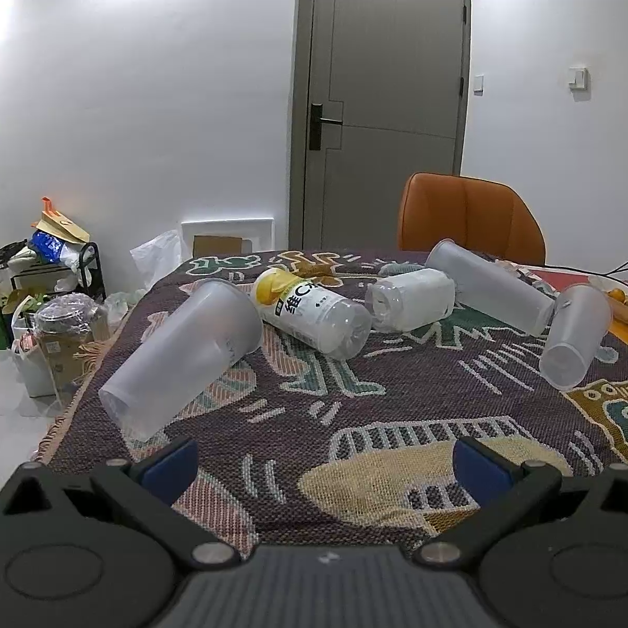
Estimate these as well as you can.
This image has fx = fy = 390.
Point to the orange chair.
(470, 218)
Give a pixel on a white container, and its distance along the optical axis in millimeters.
(410, 306), 421 mm
